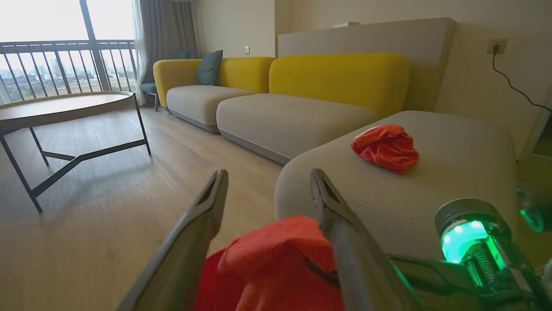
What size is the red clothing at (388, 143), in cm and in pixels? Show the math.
Physical span ≈ 10.9 cm
Edges: (379, 166), (396, 125)
Apparent span = √((396 − 379)² + (166 − 125)²) = 44 px
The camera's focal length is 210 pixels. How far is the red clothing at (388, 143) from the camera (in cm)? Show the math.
Depth = focal length × physical span ÷ apparent span = 210 × 10.9 ÷ 44 = 52.0 cm
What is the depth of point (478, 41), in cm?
121.7
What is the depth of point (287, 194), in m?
0.663
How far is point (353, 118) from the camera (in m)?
1.098
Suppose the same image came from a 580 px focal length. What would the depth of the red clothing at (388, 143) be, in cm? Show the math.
Depth = focal length × physical span ÷ apparent span = 580 × 10.9 ÷ 44 = 143.7 cm
